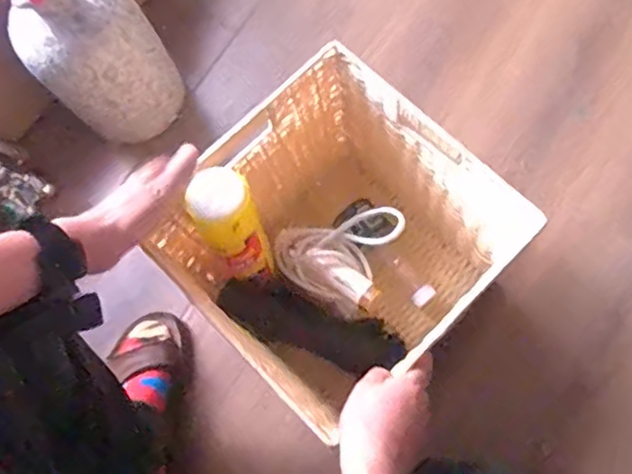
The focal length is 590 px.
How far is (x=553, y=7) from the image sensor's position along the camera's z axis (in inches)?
36.14

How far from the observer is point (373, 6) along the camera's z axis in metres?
0.956

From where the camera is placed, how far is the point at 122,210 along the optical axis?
504 mm

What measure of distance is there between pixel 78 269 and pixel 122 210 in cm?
5.9

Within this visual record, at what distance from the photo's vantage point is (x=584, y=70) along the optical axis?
88.7 centimetres

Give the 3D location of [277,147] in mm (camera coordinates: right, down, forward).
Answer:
(-44, -104, 683)

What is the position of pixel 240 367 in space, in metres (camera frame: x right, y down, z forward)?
(-0.102, 0.177, 0.807)

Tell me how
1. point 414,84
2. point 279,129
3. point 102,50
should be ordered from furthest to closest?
point 414,84, point 102,50, point 279,129

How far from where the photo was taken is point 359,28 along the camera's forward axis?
0.950 meters

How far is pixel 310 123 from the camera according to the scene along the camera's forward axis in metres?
0.707

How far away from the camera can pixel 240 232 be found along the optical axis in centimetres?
60.1

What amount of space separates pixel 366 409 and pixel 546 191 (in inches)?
19.78

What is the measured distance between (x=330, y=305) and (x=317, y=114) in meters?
0.240

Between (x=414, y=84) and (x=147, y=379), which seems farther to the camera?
(x=414, y=84)

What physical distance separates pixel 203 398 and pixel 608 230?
0.610m

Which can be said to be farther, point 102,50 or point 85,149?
point 85,149

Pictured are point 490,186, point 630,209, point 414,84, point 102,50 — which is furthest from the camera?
point 414,84

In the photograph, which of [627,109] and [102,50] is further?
[627,109]

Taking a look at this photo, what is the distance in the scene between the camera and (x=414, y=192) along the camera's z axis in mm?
729

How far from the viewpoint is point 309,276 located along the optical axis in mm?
733

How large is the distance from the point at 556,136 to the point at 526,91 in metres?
0.086

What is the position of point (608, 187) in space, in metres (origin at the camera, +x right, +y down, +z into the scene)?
(0.424, -0.071, 0.825)

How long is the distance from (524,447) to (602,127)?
1.574 ft
